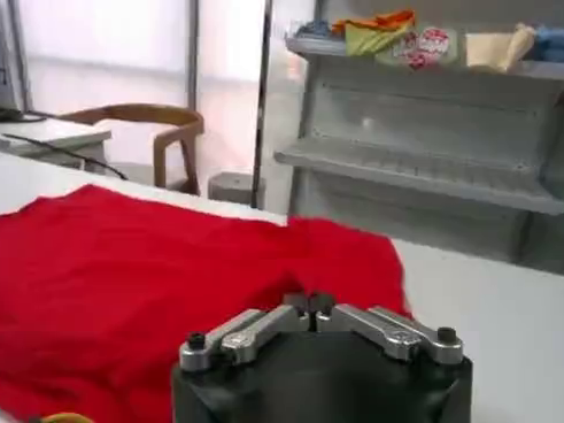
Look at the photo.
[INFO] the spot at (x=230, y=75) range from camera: 6 ft.
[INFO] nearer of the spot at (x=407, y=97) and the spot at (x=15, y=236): The spot at (x=15, y=236).
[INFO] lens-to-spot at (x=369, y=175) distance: 4 ft.
